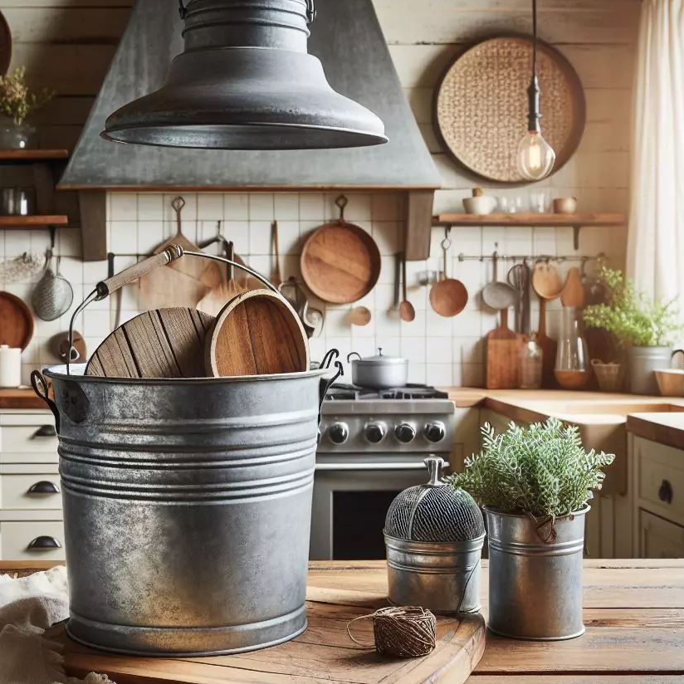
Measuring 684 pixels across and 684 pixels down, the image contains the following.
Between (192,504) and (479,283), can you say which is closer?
(192,504)

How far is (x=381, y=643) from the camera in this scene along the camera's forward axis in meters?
1.11

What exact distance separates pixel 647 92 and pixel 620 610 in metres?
3.23

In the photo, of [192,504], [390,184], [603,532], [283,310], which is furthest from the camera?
[390,184]

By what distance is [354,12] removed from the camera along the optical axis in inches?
160

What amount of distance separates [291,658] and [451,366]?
11.2 feet

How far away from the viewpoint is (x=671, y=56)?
3.96m

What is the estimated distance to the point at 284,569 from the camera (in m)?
1.16

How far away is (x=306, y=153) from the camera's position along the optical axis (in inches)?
158

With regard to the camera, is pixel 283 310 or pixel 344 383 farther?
pixel 344 383

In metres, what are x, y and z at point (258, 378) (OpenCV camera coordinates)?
(-0.09, 0.04, 1.11)

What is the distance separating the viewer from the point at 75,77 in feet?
14.1

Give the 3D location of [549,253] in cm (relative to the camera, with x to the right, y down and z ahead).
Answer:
(92, -39, 449)

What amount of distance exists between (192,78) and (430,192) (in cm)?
295

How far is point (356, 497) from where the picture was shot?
369 centimetres

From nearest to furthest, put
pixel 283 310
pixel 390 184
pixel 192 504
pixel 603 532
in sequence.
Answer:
pixel 192 504
pixel 283 310
pixel 603 532
pixel 390 184

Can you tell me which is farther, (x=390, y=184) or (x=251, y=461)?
(x=390, y=184)

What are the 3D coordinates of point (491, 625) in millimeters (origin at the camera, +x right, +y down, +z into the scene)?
(186, 353, 1259)

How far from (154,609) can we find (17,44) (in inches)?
146

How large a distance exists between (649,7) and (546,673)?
12.1 ft

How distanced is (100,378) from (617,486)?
2333 mm

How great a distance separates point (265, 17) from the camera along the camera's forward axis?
51.3 inches

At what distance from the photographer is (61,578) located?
143 centimetres
